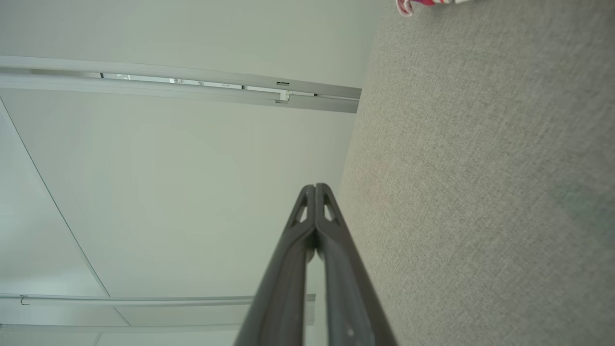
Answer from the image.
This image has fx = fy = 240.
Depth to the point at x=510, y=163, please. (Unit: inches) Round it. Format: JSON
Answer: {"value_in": 5}
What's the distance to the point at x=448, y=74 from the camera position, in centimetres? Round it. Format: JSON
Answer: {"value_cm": 18}
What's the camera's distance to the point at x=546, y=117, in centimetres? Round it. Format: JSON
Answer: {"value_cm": 11}
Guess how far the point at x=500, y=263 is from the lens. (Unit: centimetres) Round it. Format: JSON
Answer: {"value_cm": 13}
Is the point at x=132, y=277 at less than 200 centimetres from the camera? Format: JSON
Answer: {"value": true}
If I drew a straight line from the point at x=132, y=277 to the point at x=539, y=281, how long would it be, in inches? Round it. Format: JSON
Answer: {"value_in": 47}
